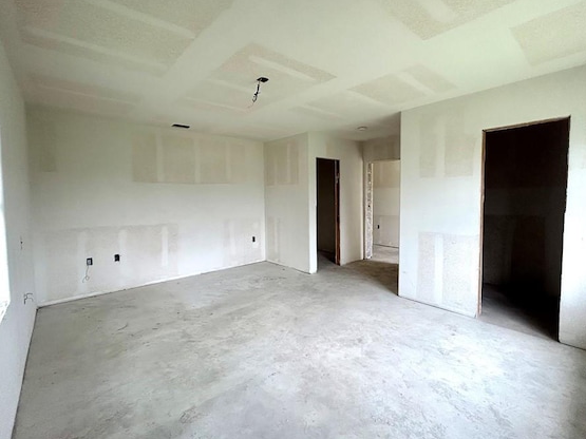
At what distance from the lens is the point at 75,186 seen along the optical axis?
378cm

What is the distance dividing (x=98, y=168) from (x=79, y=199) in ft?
1.67

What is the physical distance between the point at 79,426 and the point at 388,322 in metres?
2.72

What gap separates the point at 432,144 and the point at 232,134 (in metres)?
3.34

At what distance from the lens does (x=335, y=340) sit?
2.72 m

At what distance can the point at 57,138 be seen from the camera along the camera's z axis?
361cm

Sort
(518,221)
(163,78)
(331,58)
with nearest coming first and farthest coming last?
(331,58) < (163,78) < (518,221)

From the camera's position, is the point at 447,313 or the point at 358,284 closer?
the point at 447,313

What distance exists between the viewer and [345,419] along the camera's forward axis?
1.79 m

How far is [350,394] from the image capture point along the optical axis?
2.00 metres

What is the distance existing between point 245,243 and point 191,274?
1.21 m

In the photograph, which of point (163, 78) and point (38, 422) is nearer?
point (38, 422)

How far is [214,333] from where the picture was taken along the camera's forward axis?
289 cm

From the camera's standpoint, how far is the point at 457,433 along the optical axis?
1682 mm

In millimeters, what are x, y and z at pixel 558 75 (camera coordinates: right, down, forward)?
(2439, -1331, 2427)

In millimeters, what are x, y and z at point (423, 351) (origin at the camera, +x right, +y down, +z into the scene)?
(1180, 1185, 2508)

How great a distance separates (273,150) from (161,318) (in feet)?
11.7

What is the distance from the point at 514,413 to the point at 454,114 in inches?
112

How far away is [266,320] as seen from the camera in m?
3.17

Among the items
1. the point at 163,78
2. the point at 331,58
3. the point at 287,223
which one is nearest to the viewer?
the point at 331,58

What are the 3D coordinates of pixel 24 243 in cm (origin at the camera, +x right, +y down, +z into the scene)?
(-274, 23, 284)

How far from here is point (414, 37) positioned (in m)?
1.84

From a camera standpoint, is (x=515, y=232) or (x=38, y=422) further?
(x=515, y=232)
